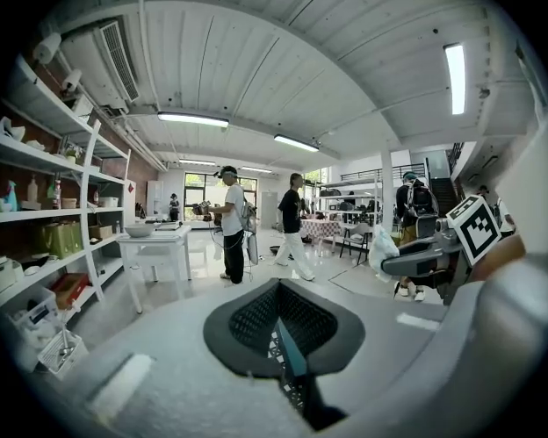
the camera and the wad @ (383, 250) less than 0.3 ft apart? No
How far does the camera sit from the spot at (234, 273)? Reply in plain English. Seen from the camera, the spot at (234, 273) lies at a depth of 5.2 ft.
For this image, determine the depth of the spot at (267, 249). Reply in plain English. From the viewpoint of this photo, the spot at (267, 249) is 10.6 ft away.
